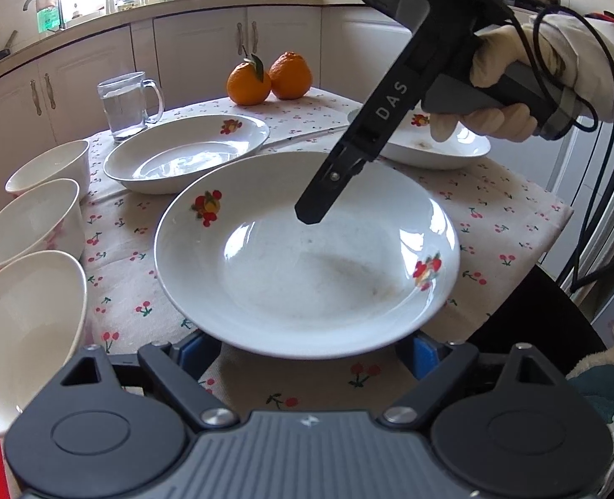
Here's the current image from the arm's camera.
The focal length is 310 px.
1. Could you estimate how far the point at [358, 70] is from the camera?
115.0 centimetres
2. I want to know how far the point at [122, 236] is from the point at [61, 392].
20.3 centimetres
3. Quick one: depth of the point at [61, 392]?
5.4 centimetres
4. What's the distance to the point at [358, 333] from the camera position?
14.9 centimetres
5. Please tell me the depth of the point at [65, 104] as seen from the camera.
77.9 centimetres
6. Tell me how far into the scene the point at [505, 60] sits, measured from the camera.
13.4 centimetres
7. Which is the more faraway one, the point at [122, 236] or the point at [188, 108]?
the point at [188, 108]
